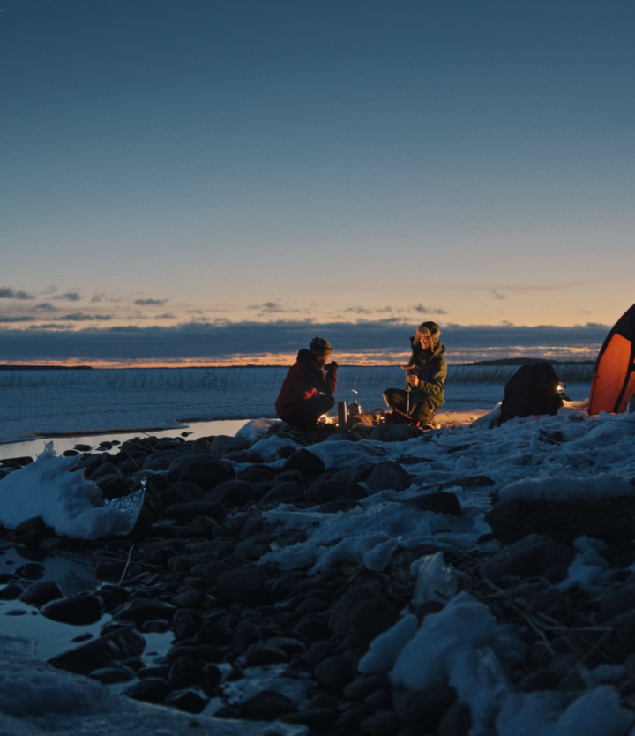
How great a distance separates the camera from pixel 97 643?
9.32 feet

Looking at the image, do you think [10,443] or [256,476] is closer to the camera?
[256,476]

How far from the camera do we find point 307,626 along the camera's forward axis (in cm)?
295

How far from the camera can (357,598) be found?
2889 mm

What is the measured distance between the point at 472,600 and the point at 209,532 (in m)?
2.87

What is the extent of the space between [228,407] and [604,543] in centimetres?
1626

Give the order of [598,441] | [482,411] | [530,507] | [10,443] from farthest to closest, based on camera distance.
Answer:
[482,411] → [10,443] → [598,441] → [530,507]

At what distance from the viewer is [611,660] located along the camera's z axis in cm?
214

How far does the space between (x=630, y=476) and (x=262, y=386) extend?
25.0m

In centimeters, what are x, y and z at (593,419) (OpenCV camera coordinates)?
(379, 71, 815)

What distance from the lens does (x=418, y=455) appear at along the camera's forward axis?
6867 millimetres

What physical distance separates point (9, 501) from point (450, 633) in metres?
4.53

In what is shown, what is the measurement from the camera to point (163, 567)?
4.18 m

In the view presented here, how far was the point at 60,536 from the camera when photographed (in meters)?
4.91

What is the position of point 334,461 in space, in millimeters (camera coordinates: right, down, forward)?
(193, 1045, 6680)

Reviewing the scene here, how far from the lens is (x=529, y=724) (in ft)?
5.93

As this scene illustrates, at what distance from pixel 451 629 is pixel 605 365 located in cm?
941

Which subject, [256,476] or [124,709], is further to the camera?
[256,476]

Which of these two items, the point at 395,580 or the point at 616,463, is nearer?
the point at 395,580

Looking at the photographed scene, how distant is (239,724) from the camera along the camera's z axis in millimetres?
2254

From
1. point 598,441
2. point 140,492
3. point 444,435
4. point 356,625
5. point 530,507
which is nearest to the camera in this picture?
point 356,625

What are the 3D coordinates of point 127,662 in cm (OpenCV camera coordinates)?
(-89, 137, 278)

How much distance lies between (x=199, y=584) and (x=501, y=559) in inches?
70.9
